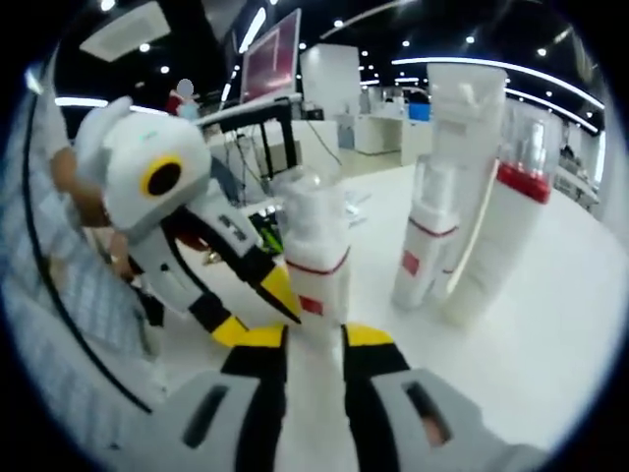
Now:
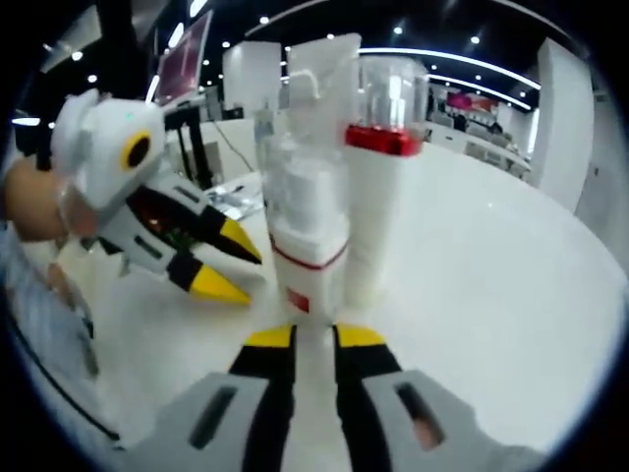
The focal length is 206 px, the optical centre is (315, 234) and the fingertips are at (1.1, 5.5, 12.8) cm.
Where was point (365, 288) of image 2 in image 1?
[471, 312]
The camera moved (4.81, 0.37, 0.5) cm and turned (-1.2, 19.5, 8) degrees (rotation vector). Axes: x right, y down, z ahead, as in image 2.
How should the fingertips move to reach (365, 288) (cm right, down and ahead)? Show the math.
In image 1: (471, 312)
Lens distortion: too large to triangulate
Depth: about 14.0 cm
Right of the camera: about 3.5 cm
Down from the camera: about 3.9 cm
From the fingertips = (right, down, depth) - fingertips = (3.5, 3.9, 14.0) - (1.1, 5.5, 12.8) = (2.4, -1.6, 1.2) cm
If I closed now, would that point be between the fingertips? maybe
